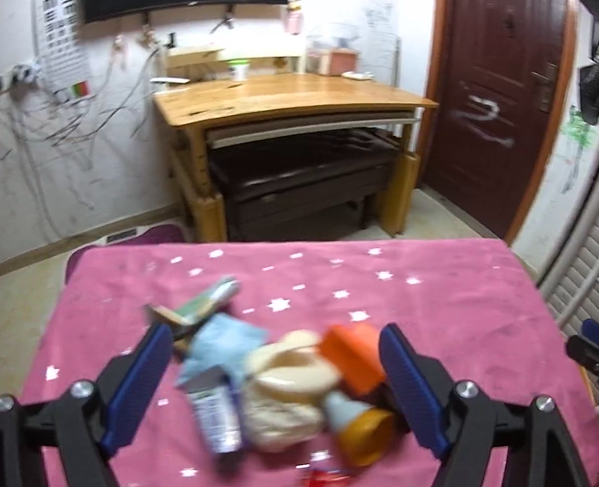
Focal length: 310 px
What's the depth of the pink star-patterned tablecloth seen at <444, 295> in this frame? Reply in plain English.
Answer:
Close to 30.6 centimeters.
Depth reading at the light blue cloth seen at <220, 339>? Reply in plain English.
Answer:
Around 23.1 centimeters.
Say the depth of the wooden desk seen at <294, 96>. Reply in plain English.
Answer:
Roughly 101.0 centimeters.
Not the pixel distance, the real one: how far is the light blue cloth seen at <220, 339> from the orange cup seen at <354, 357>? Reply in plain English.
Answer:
Around 10.6 centimeters.
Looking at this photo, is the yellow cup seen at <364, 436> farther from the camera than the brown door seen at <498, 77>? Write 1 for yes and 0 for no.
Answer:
0
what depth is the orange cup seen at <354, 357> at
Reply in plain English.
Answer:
The orange cup seen at <354, 357> sits about 20.6 centimeters away.
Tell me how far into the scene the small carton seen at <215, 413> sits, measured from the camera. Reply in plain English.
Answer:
The camera is 17.7 centimeters from the small carton seen at <215, 413>.
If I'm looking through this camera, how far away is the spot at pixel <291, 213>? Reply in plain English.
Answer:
I'd say 121.0 centimeters.
